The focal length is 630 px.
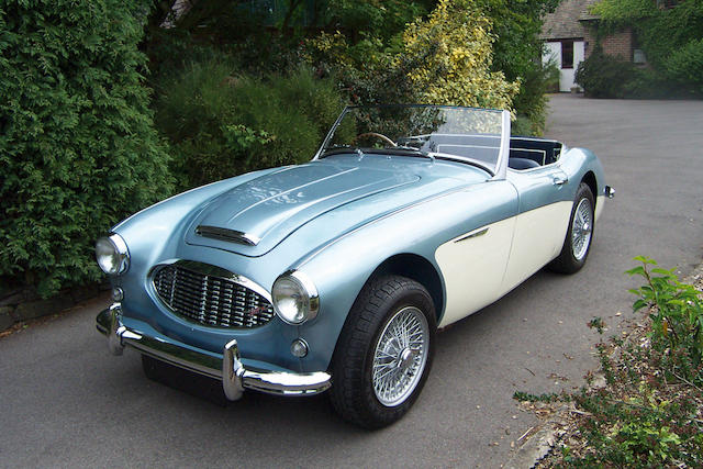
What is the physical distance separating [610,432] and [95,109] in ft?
13.1

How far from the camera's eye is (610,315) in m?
4.57

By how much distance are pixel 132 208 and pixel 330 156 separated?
5.29ft

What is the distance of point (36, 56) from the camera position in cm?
432

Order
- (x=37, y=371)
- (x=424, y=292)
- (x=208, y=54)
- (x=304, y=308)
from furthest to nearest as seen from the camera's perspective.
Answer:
(x=208, y=54) > (x=37, y=371) > (x=424, y=292) > (x=304, y=308)

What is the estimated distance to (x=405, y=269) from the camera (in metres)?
3.44

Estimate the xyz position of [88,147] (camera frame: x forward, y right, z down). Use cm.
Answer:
(461, -192, -63)

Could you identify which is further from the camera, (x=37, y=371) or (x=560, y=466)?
(x=37, y=371)

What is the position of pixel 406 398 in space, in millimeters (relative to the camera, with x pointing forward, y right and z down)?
(3262, 287, 846)

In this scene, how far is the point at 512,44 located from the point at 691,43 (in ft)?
59.3

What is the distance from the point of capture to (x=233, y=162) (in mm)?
6316

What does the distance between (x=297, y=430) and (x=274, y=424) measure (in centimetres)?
13

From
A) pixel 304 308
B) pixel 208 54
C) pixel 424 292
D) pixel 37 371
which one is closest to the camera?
pixel 304 308

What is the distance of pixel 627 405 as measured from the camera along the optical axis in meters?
2.98

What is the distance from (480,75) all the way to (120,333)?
7.18 meters

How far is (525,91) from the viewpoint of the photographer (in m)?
14.3

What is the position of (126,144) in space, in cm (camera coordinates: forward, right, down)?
(482, -172, -69)

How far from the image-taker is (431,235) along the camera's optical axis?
3312 mm

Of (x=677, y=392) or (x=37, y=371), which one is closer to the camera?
(x=677, y=392)

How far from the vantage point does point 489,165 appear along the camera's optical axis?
13.8 ft

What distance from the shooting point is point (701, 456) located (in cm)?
250

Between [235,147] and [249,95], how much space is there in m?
0.76

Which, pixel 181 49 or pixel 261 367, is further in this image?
pixel 181 49
